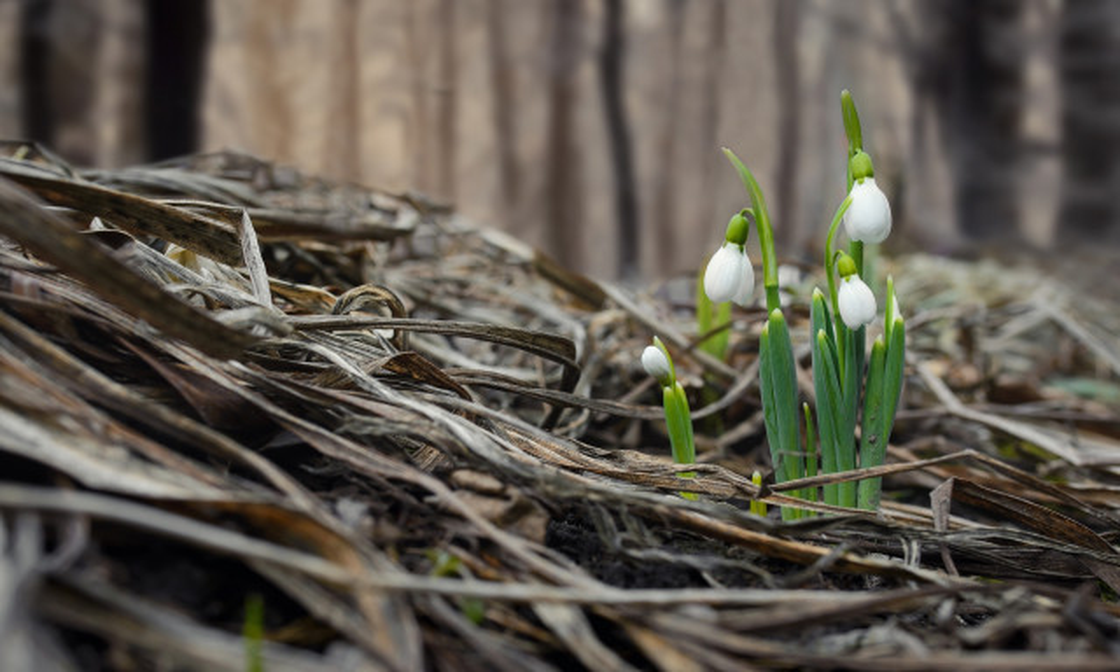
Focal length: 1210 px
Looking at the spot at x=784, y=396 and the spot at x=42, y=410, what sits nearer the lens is the spot at x=42, y=410.
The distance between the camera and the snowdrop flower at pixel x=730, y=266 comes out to 0.329 m.
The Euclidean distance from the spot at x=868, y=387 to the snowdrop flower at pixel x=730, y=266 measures 0.053 m.
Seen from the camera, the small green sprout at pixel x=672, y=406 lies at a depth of 0.330 m.
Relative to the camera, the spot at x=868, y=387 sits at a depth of 0.337 m.
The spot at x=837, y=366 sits 0.341 m from the camera.
